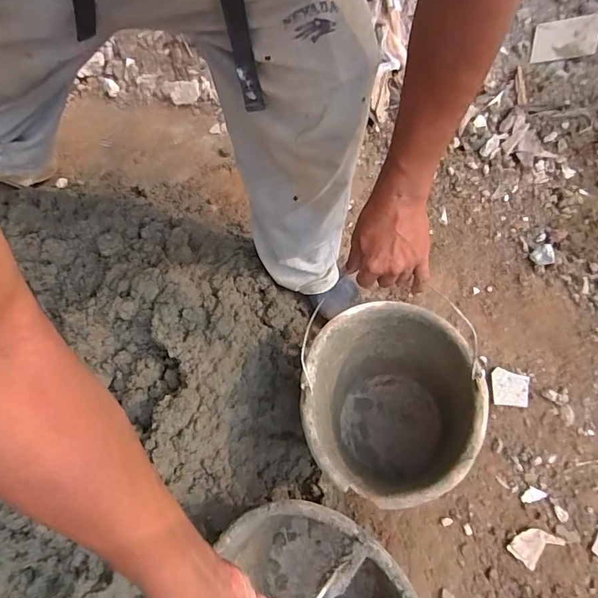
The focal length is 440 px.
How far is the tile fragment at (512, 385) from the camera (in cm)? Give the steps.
Opposite edges: (499, 367), (499, 406)
True size ≈ 7.1 cm
Size in pixels = 406 − 367 = 39 px
Depth = focal length × true size ÷ size in pixels = 440 × 7.1 ÷ 39 = 80.1 cm
